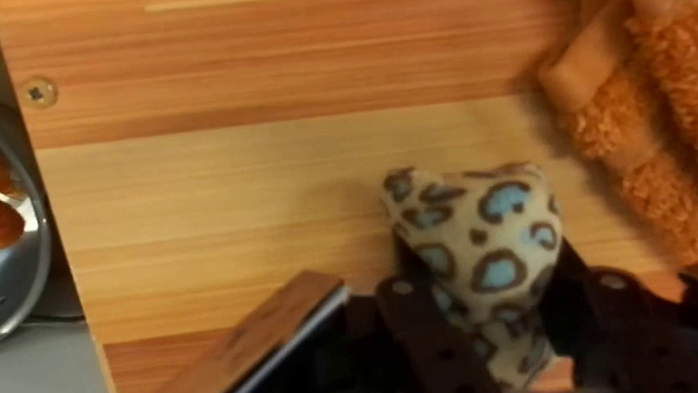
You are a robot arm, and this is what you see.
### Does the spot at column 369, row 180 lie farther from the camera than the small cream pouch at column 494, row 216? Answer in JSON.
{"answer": true}

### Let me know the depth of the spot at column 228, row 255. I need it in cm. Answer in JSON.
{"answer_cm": 16.6}

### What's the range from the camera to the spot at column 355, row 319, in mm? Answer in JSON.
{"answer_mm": 128}

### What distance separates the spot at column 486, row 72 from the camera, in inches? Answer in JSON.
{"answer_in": 5.9}

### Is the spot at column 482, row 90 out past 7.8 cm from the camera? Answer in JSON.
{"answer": true}

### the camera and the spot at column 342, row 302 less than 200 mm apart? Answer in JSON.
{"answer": true}

